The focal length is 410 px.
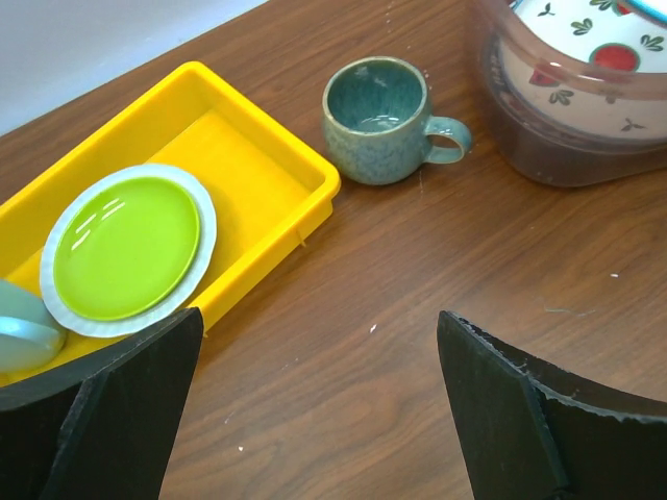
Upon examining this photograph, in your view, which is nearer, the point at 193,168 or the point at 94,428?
the point at 94,428

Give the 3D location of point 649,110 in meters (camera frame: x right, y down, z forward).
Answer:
(0.221, -0.102, 0.287)

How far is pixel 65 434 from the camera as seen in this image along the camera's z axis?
0.074 meters

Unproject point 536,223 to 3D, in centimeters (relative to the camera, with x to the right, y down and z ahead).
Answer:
(18.2, -2.8, 37.6)

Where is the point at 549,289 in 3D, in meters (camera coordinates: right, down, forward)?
(0.182, 0.031, 0.351)

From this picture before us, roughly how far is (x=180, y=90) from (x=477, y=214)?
0.345 metres

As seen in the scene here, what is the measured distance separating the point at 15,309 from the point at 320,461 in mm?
282

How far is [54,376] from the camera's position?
3.33 inches

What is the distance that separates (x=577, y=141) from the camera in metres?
0.333

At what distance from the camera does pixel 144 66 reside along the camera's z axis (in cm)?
54.6

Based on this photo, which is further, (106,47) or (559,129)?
(106,47)

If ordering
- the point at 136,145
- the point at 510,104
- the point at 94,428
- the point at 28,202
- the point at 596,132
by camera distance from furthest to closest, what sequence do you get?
the point at 136,145 > the point at 28,202 > the point at 510,104 > the point at 596,132 > the point at 94,428

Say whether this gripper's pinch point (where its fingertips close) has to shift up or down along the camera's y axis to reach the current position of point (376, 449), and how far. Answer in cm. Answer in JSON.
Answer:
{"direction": "down", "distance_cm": 13.2}

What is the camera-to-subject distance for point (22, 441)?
64mm

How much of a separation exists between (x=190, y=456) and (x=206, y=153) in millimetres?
313

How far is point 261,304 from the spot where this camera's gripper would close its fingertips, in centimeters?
24.7

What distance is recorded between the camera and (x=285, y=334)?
37.0 cm

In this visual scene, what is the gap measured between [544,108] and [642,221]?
0.136 metres

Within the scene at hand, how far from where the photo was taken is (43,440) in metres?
0.068

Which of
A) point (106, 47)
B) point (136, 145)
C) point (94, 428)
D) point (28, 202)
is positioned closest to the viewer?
point (94, 428)

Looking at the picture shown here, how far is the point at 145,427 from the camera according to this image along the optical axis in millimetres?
104

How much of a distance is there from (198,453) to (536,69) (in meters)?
0.387

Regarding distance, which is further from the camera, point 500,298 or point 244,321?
point 244,321

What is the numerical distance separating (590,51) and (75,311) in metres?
0.522

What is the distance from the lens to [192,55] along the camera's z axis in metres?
0.540

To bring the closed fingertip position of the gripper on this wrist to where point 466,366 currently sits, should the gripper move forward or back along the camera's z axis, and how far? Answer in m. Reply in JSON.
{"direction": "back", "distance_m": 0.033}

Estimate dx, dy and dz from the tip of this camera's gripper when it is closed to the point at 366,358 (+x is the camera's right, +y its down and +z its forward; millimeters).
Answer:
(31, 67, 203)
